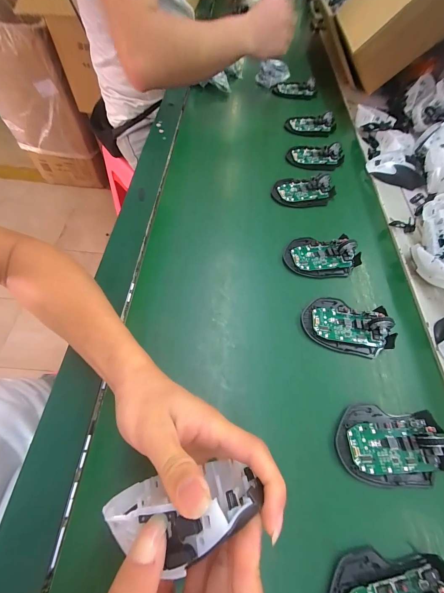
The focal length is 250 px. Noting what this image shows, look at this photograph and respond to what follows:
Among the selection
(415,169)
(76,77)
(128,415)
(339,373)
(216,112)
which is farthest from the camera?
(76,77)

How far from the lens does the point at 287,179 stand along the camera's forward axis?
18.51 inches

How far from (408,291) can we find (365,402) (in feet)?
0.689

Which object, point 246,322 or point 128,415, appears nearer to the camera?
point 128,415

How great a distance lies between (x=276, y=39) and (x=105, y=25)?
1.132ft

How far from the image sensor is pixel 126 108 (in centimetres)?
67.0

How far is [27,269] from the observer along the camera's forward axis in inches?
10.56

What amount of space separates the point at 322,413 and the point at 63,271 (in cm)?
32.0

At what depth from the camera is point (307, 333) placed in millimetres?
318

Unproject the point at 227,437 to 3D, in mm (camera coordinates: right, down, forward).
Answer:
(4, 97, 170)

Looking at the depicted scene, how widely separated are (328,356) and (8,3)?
6.115 feet

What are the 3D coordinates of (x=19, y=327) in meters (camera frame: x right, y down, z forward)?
(-0.828, 0.129, 1.032)

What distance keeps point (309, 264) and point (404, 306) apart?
0.538 feet

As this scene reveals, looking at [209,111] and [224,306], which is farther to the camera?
[209,111]

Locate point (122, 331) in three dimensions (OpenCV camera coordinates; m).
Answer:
(-0.094, 0.034, 0.237)

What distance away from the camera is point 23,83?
3.479ft

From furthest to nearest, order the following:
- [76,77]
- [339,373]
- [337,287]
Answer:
1. [76,77]
2. [337,287]
3. [339,373]

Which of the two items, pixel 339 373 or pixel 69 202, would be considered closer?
pixel 339 373

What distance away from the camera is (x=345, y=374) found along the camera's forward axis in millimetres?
297

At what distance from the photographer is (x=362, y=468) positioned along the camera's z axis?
0.242 meters

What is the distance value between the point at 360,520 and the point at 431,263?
320 millimetres

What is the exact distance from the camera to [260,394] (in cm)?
28.1

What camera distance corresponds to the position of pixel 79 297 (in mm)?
254
